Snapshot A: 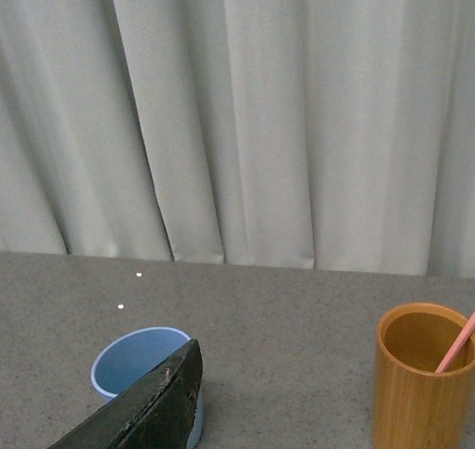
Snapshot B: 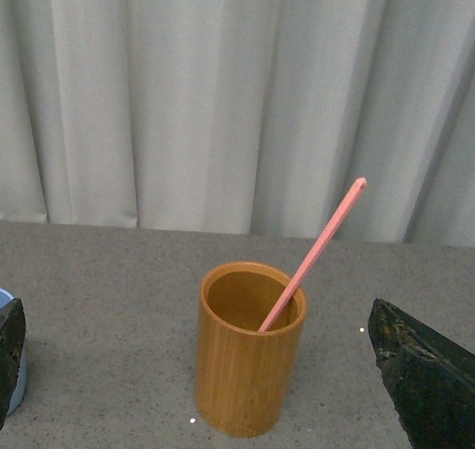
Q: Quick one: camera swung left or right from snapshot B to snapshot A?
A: left
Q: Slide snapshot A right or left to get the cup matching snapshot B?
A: left
